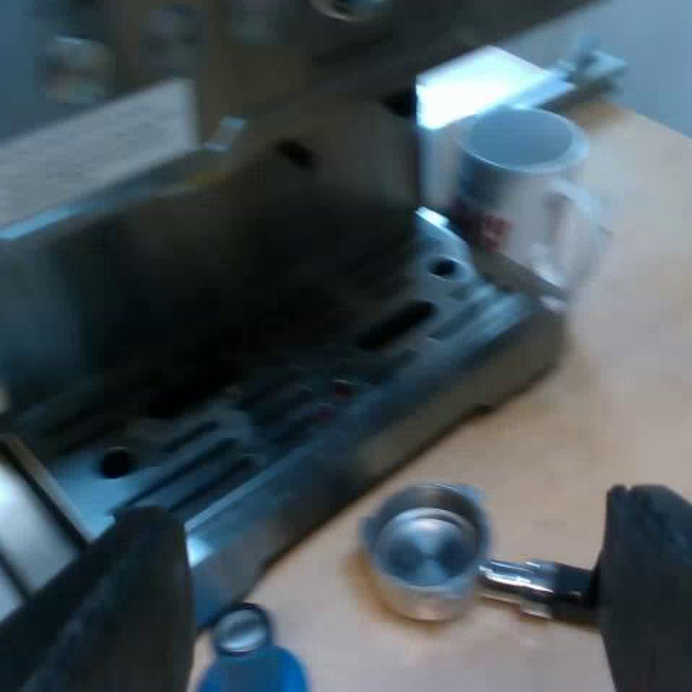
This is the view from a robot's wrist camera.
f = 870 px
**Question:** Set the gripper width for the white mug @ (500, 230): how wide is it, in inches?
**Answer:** 3.7 in

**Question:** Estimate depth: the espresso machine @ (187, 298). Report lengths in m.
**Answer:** 0.474 m

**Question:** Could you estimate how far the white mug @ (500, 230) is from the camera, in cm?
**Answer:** 57.5 cm

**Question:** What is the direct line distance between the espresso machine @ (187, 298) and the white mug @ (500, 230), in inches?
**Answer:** 8.5 in

